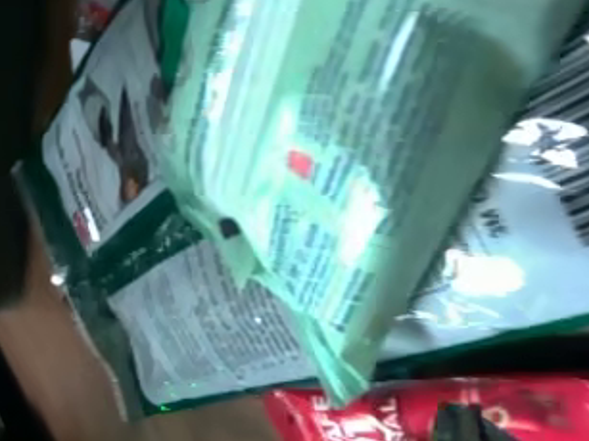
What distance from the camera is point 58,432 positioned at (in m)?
0.370

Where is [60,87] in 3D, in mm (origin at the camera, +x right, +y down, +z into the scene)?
(-116, -67, 296)

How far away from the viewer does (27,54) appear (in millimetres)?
296

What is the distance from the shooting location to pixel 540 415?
0.446 feet

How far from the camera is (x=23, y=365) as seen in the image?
39.6cm

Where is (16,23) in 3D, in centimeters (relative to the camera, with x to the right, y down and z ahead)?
(-13.4, -9.6, 28.4)

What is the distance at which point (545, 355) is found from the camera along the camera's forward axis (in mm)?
141

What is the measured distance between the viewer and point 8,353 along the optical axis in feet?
1.368

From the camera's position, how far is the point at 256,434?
0.732 ft

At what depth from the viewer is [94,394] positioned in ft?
1.045

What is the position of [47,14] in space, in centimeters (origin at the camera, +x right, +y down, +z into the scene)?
(-12.1, -10.2, 29.1)

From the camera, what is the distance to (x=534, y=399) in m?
0.136
